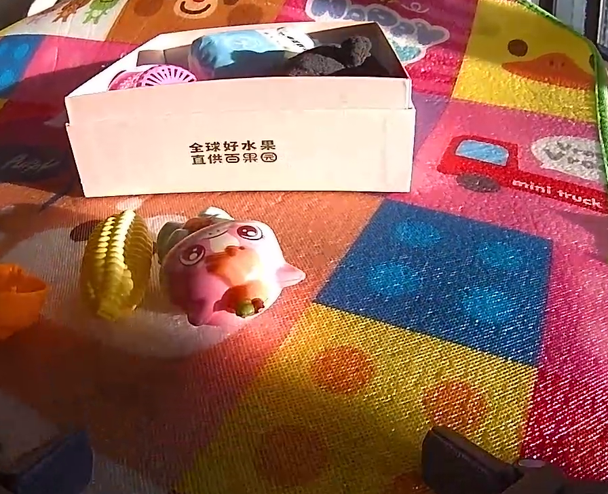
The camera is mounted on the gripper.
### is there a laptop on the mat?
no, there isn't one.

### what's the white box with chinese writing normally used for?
it's used for holding or packing things.

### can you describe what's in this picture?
a white box holding a few items sits on a colorful patterned mat, with a pink cartoon-faced toy, a ridged yellow object and part of an orange object in front of it.

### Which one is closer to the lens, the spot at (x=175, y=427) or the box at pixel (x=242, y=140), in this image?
The spot at (x=175, y=427).

